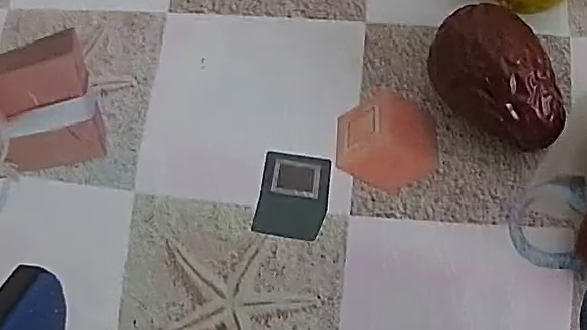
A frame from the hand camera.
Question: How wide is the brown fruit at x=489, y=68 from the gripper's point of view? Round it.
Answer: 0.03 m

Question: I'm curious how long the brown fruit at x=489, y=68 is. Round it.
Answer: 0.04 m

